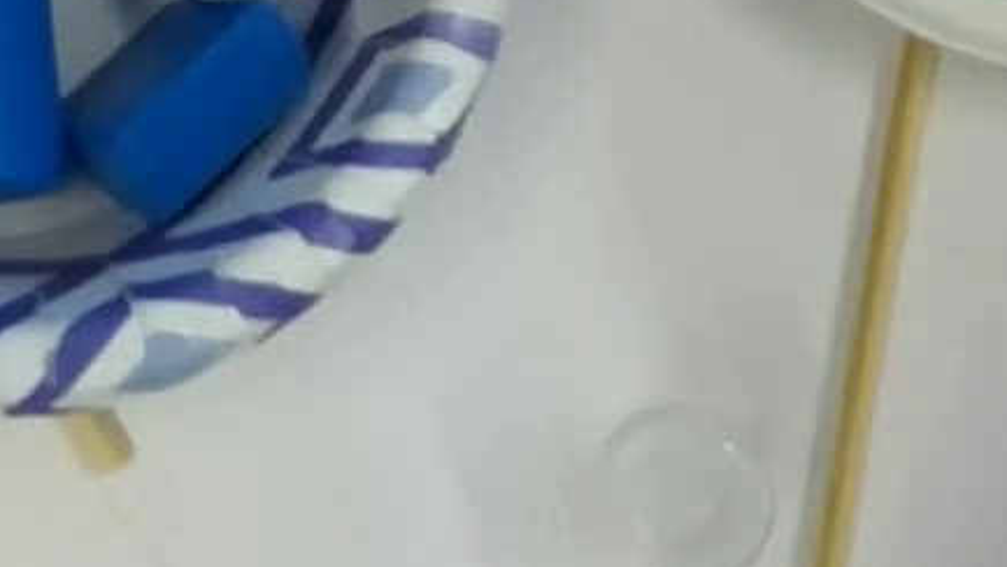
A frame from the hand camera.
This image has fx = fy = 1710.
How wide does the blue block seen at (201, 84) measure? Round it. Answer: 3 centimeters
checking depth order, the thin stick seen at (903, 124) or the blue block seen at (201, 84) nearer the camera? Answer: the blue block
